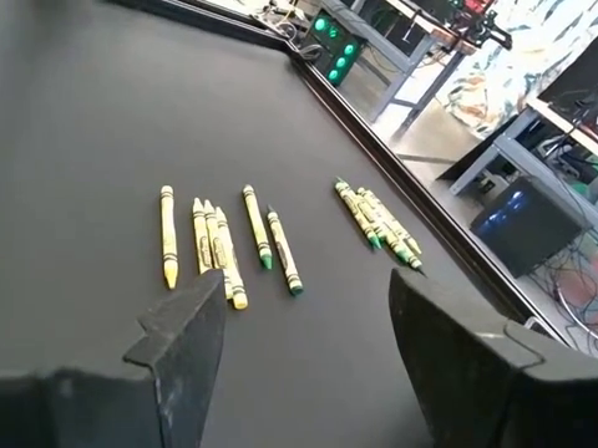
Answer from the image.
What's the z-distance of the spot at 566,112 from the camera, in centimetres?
278.5 cm
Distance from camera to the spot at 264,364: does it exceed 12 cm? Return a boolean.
true
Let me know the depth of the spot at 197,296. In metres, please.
0.087 m
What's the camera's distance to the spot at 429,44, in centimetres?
308.3 cm
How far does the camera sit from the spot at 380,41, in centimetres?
320.9 cm
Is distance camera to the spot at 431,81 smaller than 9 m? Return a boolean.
true
